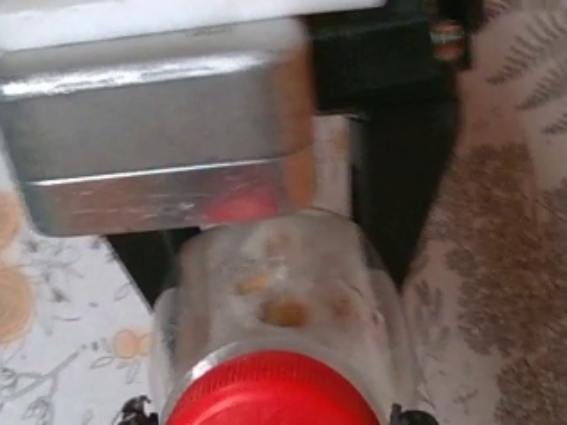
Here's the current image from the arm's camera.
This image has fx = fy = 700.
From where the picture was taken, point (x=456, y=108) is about 14.5 centimeters away.
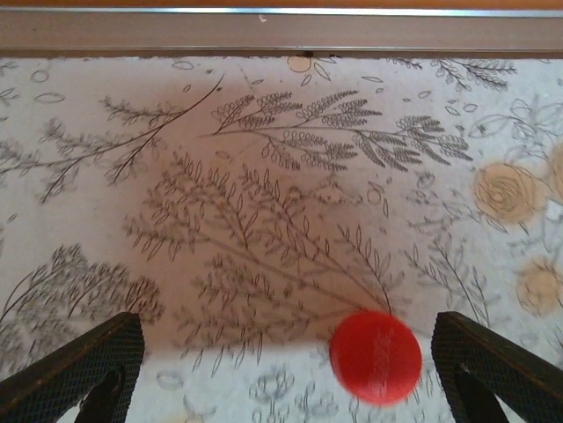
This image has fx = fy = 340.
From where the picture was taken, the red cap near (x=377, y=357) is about 11.4 centimeters away.
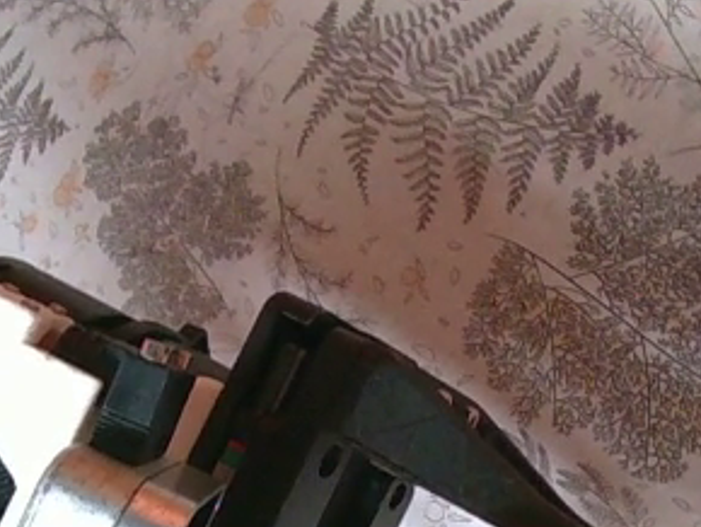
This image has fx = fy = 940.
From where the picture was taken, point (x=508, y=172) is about 37.4 centimeters away.
